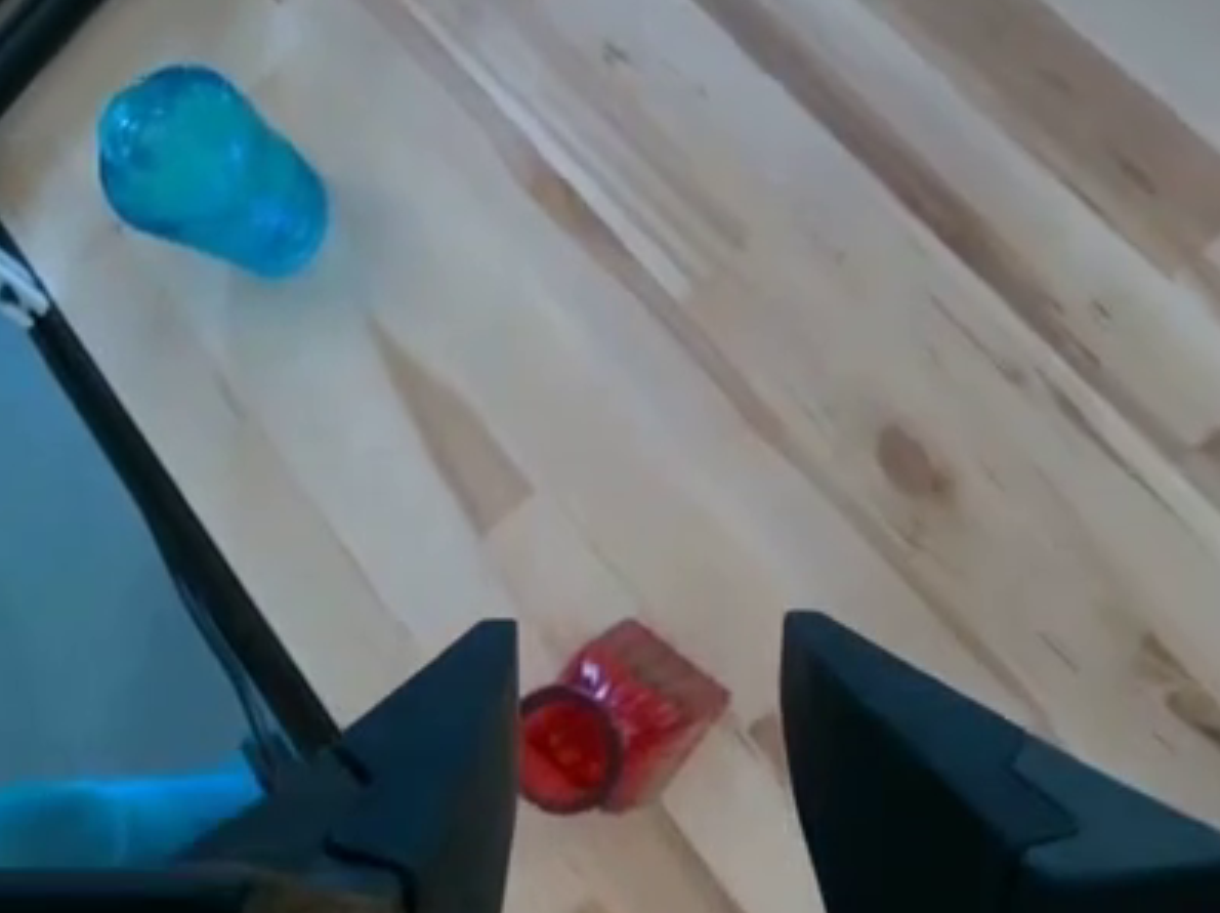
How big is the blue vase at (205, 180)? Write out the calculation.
Physical size ≈ 10.4 cm
Opposite edges: (121, 93), (293, 272)
Size in pixels = √((293 − 121)² + (272 − 93)²) = 248 px
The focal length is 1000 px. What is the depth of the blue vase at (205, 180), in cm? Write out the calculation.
Depth = focal length × physical size / size in pixels = 1000 × 10.4 / 248 = 41.9 cm
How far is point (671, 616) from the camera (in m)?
0.39
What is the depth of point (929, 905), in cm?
7.2
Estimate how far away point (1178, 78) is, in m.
0.36
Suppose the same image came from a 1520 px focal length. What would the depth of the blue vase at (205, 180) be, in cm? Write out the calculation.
Depth = focal length × physical size / size in pixels = 1520 × 10.4 / 248 = 63.7 cm
